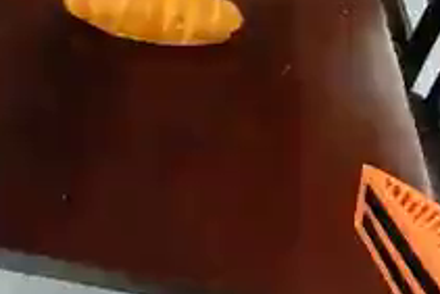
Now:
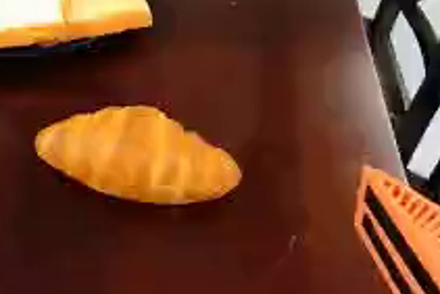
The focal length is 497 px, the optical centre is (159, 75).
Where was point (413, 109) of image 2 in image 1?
[415, 38]
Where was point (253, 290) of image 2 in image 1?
[250, 101]
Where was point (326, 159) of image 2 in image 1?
[319, 19]
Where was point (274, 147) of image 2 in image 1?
[273, 10]
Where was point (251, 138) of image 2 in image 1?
[253, 1]
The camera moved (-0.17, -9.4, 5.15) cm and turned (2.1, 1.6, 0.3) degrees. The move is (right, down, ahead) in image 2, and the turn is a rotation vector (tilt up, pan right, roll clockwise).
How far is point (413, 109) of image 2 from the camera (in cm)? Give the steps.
Match in image 1: (415, 38)
Lens distortion: small
Without the rotation = (415, 38) rotated by (-2.1, -1.6, -0.3) degrees = (397, 55)
Parallax in y = 55 - 109 = -54 px
Pixels from centre = 55 - 75 = -20 px
Depth = (focal length * move down - pixels from centre * move ahead) / parallax = (497 * (-9.4) - (-20) * 5.15) / (-54) = (-4671.8 - (-103)) / (-54) = -4568.8 / (-54) = 84.6 cm
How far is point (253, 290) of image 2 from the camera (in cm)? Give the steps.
Match in image 1: (250, 101)
Lens distortion: small
Without the rotation = (250, 101) rotated by (-2.1, -1.6, -0.3) degrees = (236, 119)
Parallax in y = 119 - 290 = -171 px
Pixels from centre = 119 - 75 = 44 px
Depth = (focal length * move down - pixels from centre * move ahead) / parallax = (497 * (-9.4) - 44 * 5.15) / (-171) = (-4671.8 - 226.6) / (-171) = -4898.4 / (-171) = 28.6 cm
